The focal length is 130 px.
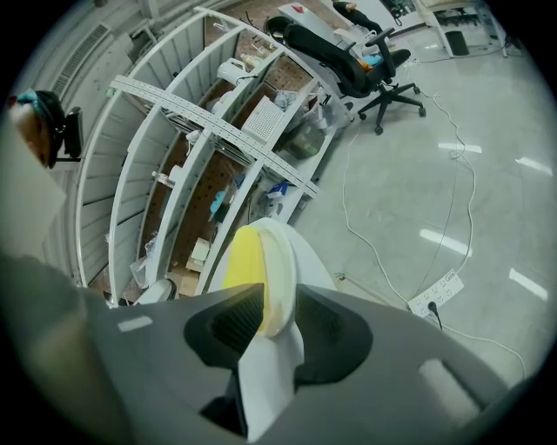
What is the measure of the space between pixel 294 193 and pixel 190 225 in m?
1.242

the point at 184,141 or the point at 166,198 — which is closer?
the point at 166,198

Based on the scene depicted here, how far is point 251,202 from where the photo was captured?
1.521 m

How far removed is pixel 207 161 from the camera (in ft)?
4.010

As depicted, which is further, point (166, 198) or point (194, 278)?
point (194, 278)

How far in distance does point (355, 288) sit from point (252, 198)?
132.7cm

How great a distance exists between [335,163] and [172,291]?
1.318 meters

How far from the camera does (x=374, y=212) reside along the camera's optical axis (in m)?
0.680

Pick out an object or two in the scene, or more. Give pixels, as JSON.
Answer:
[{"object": "corn", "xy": [242, 256]}, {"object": "office chair", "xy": [348, 52]}, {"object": "plate", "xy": [281, 260]}]

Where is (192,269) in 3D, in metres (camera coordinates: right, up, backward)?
(-0.824, -0.472, -1.070)

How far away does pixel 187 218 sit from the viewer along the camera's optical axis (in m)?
1.339

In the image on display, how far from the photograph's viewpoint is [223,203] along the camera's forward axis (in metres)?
0.973

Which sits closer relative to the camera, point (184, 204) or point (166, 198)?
point (166, 198)

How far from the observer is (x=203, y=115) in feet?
2.121

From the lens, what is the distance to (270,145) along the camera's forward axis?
0.891 metres

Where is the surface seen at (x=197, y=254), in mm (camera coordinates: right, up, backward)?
(-682, -285, -977)

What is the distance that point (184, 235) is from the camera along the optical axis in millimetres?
1364

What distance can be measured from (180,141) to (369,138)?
181.8 centimetres
